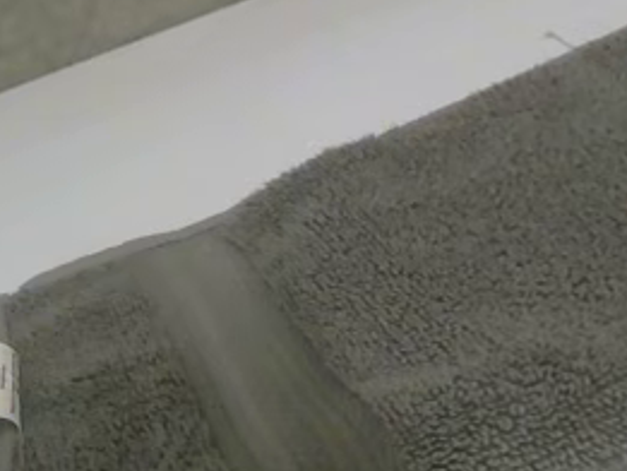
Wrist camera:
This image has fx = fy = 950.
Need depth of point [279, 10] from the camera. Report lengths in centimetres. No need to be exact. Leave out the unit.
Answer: 69
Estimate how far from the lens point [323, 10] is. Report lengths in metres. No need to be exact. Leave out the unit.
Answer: 0.67
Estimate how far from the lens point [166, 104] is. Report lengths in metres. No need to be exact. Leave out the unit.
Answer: 0.60
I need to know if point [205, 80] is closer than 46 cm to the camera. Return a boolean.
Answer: False
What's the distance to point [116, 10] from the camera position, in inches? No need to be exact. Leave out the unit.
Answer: 28
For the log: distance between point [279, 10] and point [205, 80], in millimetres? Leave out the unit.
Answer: 108
